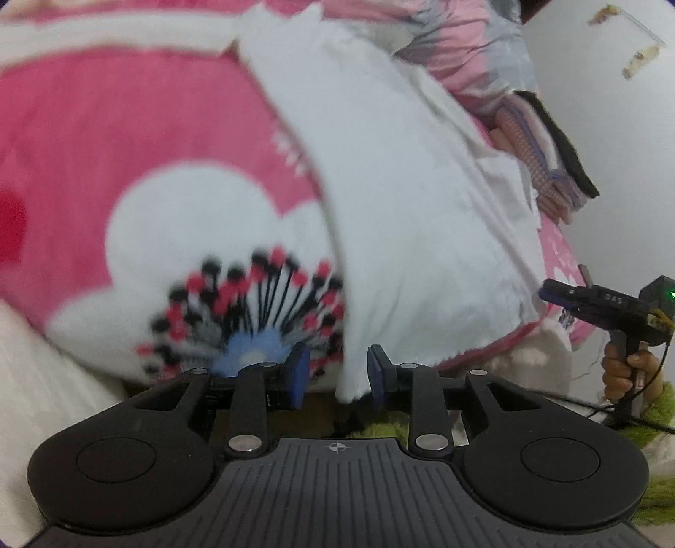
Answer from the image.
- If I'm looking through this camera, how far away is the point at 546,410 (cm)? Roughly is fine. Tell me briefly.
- The camera sees the point at 546,410 at a depth of 6cm.
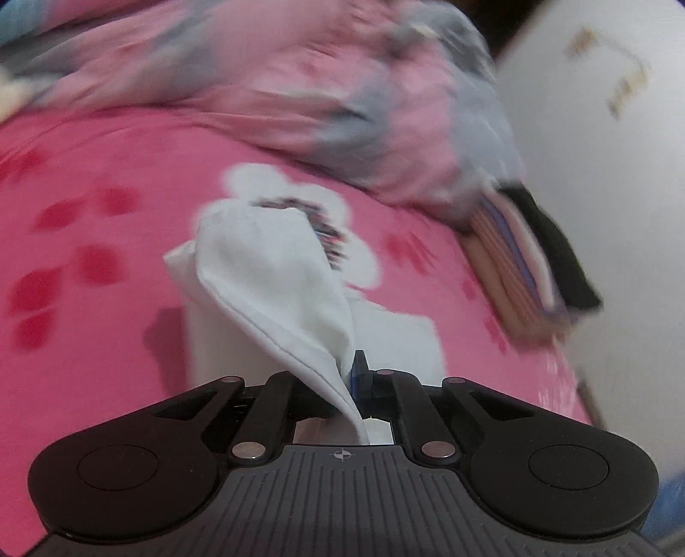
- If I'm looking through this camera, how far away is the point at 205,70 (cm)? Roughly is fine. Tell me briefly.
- The camera sees the point at 205,70 at a depth of 36cm.
